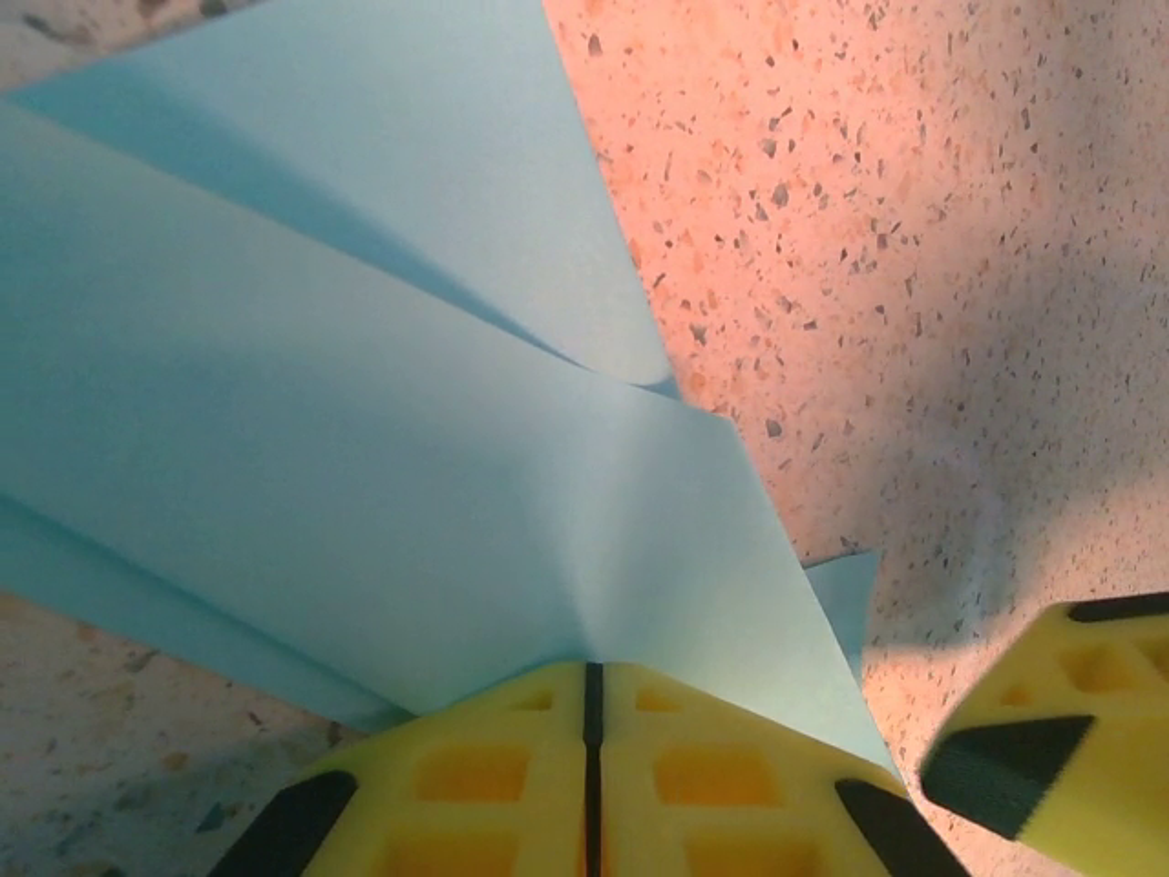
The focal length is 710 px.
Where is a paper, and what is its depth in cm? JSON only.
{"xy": [444, 510], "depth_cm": 7.7}
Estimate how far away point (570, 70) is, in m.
0.080
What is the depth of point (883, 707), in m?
0.151
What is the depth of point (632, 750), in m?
0.067
